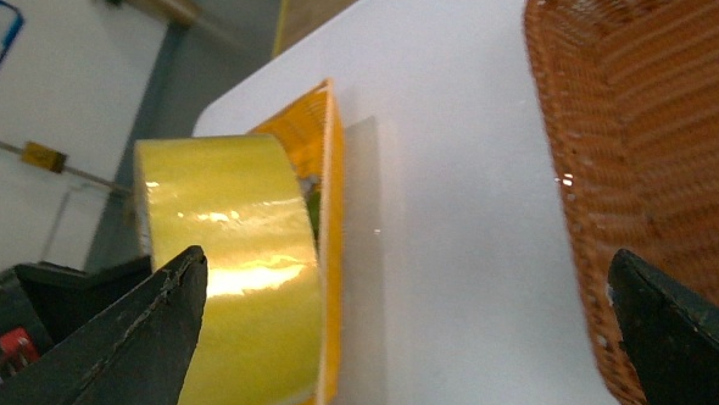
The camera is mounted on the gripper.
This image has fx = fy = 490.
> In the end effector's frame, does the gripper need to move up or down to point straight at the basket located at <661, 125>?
down
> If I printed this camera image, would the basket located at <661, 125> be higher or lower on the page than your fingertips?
higher
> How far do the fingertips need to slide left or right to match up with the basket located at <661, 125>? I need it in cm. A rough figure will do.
21 centimeters right
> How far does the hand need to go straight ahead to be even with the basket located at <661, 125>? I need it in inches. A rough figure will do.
9 inches
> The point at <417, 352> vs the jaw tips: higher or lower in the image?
lower
